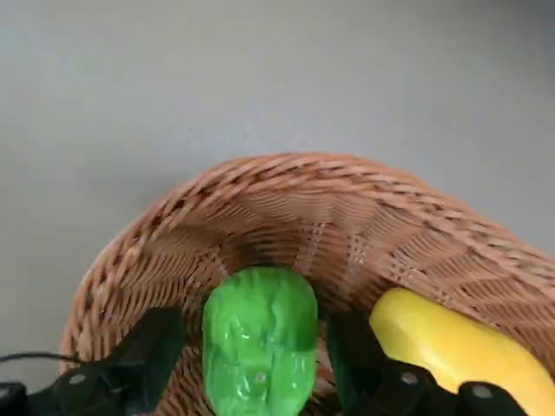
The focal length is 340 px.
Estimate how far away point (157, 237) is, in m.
0.166
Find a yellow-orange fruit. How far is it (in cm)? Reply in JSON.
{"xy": [450, 342], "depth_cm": 17.1}
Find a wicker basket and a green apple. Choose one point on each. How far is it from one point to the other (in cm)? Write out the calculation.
Wicker basket: at (287, 208), depth ≈ 19.2 cm
Green apple: at (260, 334), depth ≈ 15.5 cm
Difference across the image ≈ 6.0 cm
Depth difference = 19.2 - 15.5 = 3.7 cm
Distance = √(difference across the image² + depth difference²) = √(6.0² + 3.7²) = 7.0 cm
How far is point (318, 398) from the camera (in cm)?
22.2
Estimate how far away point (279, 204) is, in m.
0.186
